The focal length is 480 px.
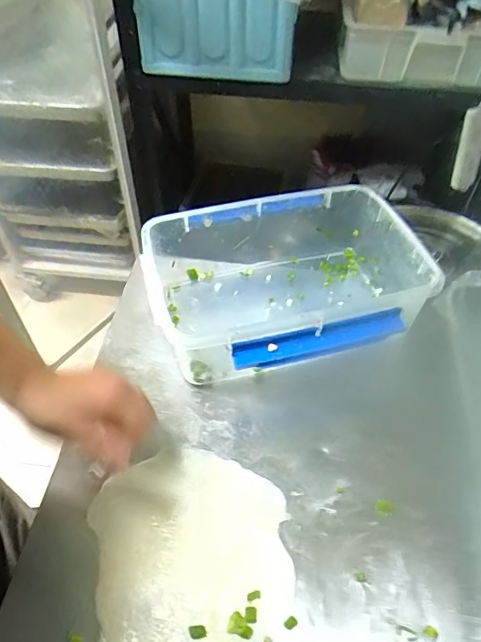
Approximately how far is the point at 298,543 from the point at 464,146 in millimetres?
1055

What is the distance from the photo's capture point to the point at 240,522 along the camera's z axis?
431 millimetres

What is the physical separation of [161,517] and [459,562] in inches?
10.52

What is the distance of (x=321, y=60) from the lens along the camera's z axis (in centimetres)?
123.1

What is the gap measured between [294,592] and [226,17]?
3.694ft

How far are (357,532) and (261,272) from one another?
340 mm

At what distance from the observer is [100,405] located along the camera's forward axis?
39.1 centimetres

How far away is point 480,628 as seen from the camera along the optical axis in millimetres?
381

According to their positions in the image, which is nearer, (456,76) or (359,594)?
(359,594)

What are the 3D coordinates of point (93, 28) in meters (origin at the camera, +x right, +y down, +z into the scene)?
(-0.333, -0.661, 1.076)

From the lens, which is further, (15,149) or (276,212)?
(15,149)

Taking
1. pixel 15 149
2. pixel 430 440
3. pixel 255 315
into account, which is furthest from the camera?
pixel 15 149

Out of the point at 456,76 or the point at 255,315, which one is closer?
the point at 255,315

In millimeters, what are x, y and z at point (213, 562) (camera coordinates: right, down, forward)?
(-23, 208, 410)

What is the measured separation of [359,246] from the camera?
659mm

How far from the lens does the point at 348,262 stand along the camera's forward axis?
650mm

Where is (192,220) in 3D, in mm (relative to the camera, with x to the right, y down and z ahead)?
(-58, -123, 583)

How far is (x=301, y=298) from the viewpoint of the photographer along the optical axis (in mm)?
605

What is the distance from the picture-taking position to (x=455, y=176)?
1183mm

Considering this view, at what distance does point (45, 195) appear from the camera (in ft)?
4.66

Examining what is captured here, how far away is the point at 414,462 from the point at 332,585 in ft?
0.48

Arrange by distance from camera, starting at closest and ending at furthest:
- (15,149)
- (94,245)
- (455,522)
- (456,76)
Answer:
(455,522), (456,76), (15,149), (94,245)

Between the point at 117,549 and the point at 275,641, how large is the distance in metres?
0.15
